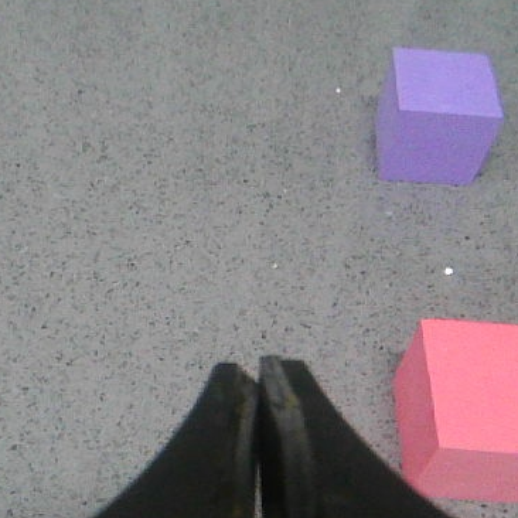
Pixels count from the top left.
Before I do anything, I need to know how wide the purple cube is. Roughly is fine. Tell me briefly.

About 8 cm across.

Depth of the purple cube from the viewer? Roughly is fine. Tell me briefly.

Looks like 40 cm.

